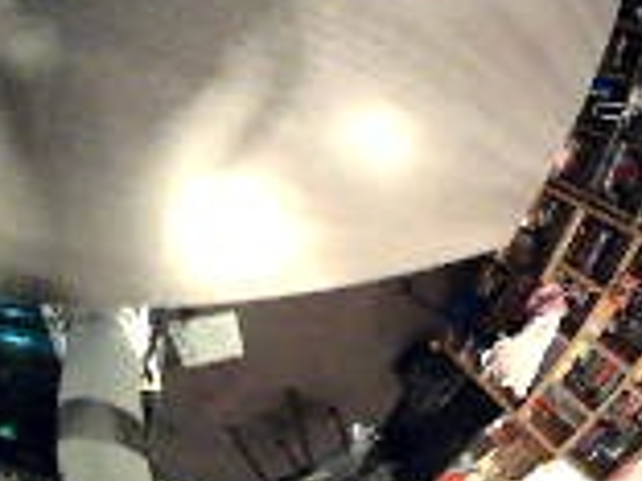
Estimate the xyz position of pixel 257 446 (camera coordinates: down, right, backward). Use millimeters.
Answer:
(1427, -511, -2029)

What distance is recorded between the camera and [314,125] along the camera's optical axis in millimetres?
232

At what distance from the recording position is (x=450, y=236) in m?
0.371

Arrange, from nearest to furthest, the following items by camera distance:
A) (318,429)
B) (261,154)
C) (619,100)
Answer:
1. (261,154)
2. (619,100)
3. (318,429)

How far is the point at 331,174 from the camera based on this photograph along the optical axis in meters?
0.262

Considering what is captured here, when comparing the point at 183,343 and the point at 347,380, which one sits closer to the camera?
the point at 183,343

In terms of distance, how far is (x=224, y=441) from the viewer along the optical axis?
186.6cm

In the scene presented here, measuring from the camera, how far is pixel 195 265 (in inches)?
10.34

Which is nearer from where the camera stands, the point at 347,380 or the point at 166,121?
the point at 166,121

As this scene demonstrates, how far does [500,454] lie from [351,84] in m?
2.577

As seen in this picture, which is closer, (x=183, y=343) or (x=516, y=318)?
(x=516, y=318)

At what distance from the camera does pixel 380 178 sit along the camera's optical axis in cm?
28.2

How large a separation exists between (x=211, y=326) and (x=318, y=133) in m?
1.260

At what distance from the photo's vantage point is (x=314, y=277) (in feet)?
1.046

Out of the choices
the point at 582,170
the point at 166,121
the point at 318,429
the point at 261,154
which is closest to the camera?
the point at 166,121

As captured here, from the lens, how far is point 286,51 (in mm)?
194

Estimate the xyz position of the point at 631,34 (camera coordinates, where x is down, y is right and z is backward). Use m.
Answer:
(-1.262, 1.894, -0.988)

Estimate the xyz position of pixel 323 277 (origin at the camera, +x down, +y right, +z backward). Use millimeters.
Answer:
(38, 1, -323)

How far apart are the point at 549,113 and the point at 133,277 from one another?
20.27 inches

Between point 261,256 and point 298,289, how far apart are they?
0.194 ft

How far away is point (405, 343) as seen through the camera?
201.3 cm

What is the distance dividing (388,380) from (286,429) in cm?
80.4

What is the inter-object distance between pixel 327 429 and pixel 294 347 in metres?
1.138
